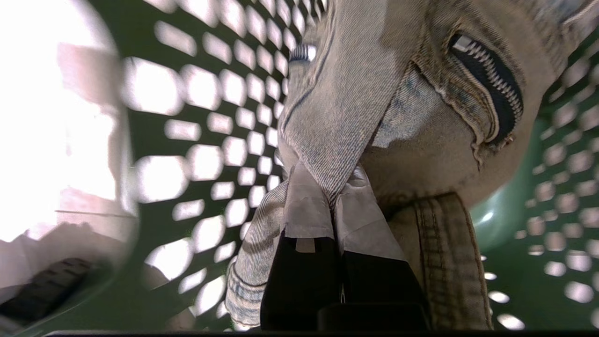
The distance from the camera to the point at (81, 288) is 19 inches.
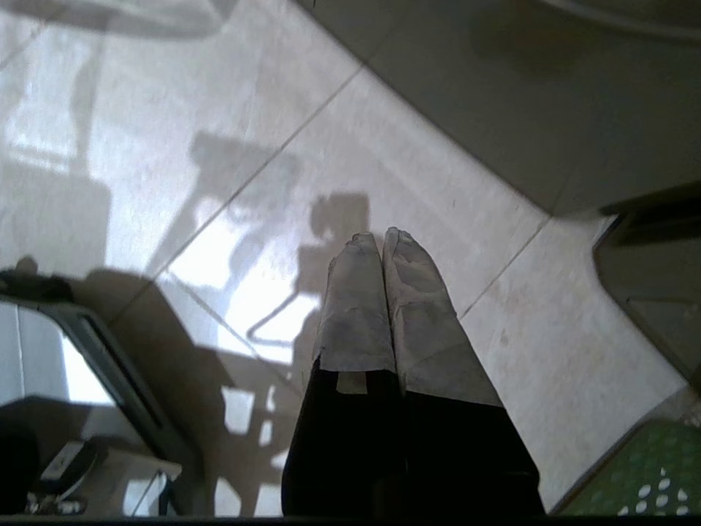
The distance from the camera to the point at (483, 55) is 18 inches.
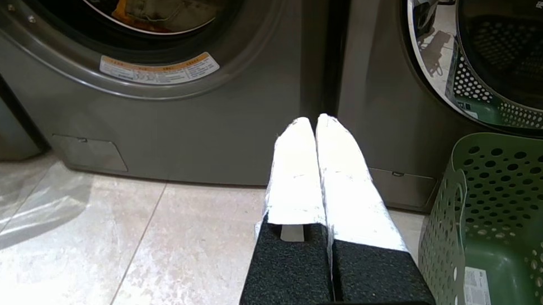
The distance from the camera to the point at (340, 76) is 26 inches.
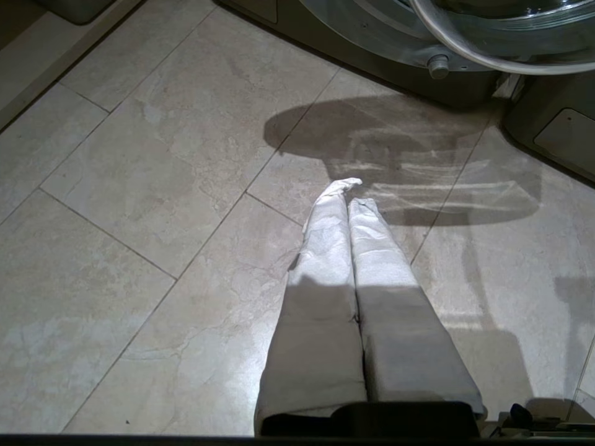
The distance from the camera to the open door at (532, 38) is 15 inches.
